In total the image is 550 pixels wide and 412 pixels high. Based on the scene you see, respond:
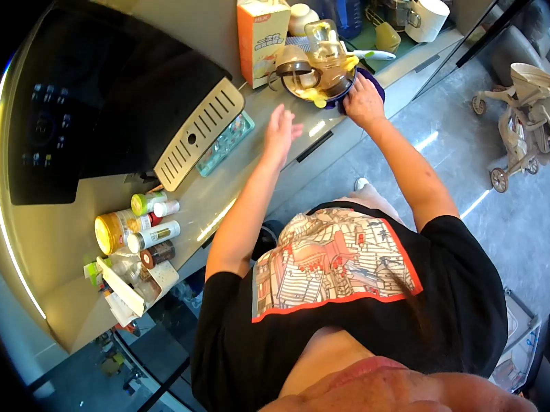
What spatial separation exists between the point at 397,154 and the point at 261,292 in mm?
351

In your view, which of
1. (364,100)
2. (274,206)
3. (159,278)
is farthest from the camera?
(274,206)

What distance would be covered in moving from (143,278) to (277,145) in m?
0.72

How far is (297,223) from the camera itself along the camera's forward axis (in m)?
0.39

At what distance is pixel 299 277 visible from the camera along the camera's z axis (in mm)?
255

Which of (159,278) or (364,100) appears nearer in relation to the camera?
(364,100)

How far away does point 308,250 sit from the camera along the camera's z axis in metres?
0.28

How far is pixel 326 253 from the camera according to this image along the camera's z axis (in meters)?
0.25

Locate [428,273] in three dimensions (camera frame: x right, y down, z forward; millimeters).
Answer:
(153, 68, 164)

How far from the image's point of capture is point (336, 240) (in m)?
0.29

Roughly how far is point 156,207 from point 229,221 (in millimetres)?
362

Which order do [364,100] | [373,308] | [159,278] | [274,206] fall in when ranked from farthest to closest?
[274,206] > [159,278] > [364,100] > [373,308]

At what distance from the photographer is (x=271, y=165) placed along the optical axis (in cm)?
39.7

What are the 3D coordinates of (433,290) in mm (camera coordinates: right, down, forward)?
(148, 80, 147)

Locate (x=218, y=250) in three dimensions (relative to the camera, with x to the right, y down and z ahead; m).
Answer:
(-0.107, 0.082, 0.380)

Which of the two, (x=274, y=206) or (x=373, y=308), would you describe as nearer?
(x=373, y=308)

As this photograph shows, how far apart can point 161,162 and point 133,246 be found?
26.7cm

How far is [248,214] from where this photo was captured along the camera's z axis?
15.80 inches

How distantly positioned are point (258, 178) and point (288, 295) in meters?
0.23

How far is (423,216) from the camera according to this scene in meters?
0.31

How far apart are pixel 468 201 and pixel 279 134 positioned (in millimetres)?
1400

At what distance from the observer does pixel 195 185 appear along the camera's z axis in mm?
999
